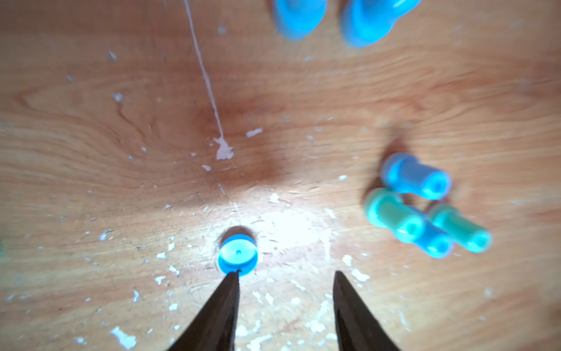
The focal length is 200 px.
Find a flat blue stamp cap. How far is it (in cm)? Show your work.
Location: (237, 255)
Opposite edges: (218, 251), (258, 257)
Size in the image = √((258 − 218)² + (257 − 251)²) = 40 px
Actual size ≈ 2.7 cm
Depth = focal length × actual size ÷ size in the image = 200 × 2.7 ÷ 40 = 13.5 cm
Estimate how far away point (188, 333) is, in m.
0.062
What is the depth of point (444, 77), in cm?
13.8
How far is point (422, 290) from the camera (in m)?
0.185
